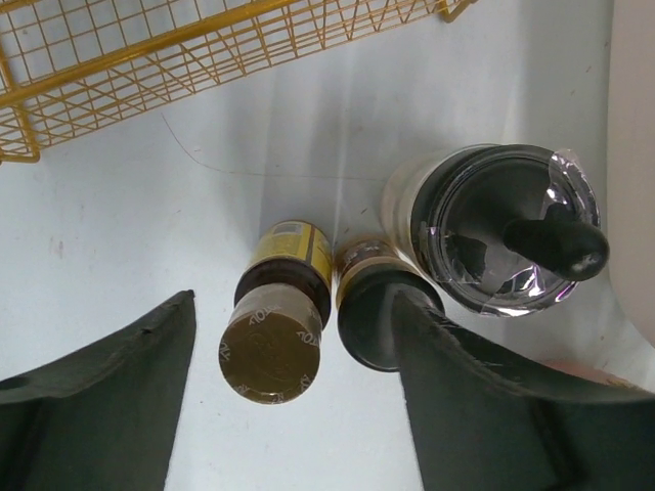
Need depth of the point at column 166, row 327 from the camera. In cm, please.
11.2

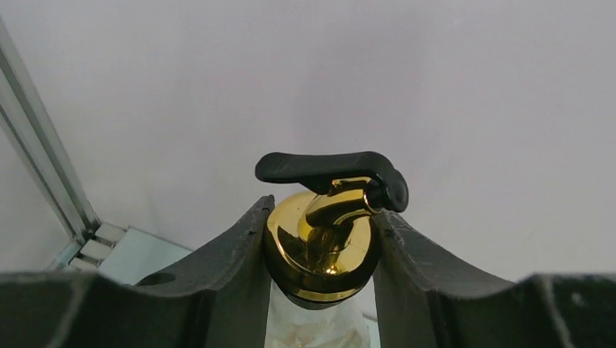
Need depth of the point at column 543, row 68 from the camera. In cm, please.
21.6

